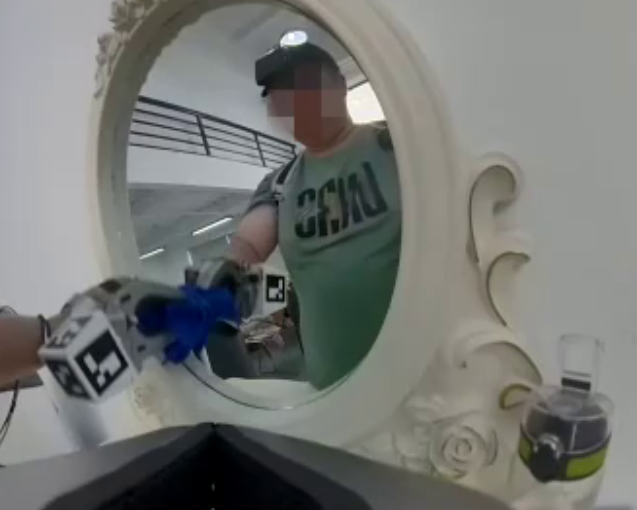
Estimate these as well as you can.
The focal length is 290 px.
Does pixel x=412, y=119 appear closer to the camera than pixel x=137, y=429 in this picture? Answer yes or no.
yes
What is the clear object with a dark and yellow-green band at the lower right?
It looks like a transparent bottle.
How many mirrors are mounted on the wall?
There is one mirror.
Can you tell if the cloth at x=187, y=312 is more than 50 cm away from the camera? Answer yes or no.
no
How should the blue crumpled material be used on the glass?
Wipe gently, without pressing hard.
